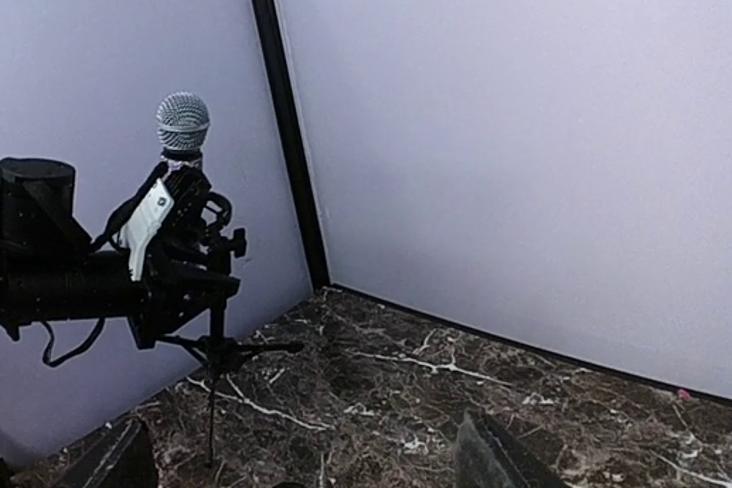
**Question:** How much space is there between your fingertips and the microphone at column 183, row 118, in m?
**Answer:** 0.356

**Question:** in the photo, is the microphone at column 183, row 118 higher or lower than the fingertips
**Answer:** higher

